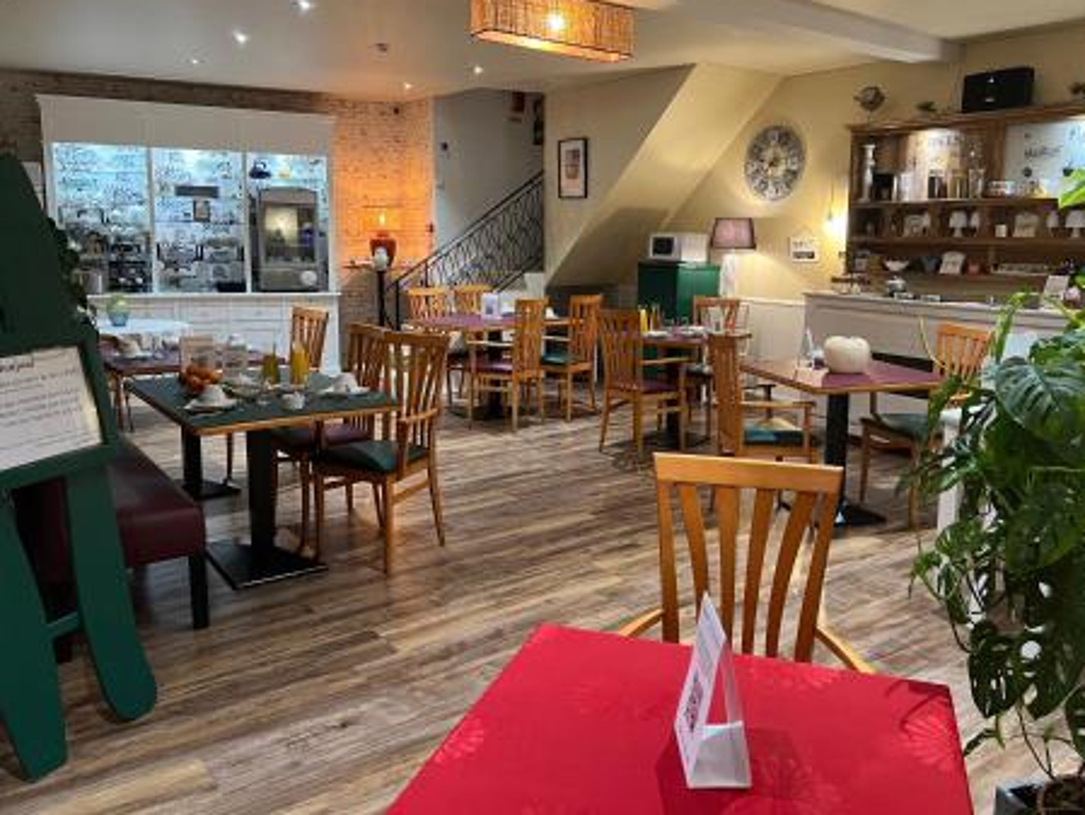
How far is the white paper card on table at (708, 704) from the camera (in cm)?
123.5
